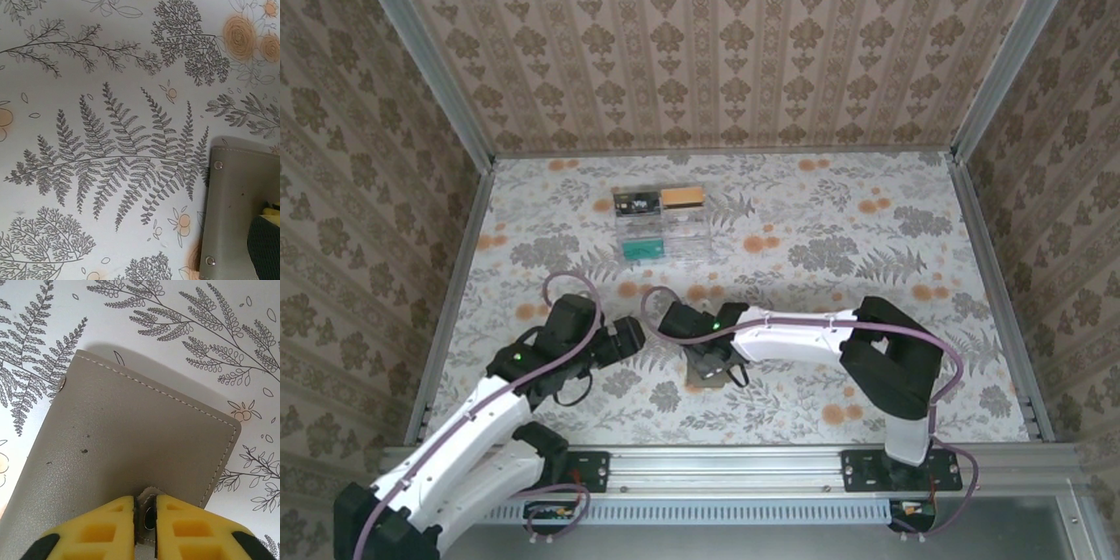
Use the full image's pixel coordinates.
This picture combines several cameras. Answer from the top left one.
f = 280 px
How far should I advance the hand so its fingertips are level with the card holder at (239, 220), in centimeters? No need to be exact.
9 cm
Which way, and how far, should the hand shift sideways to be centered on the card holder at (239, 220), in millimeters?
right 102 mm
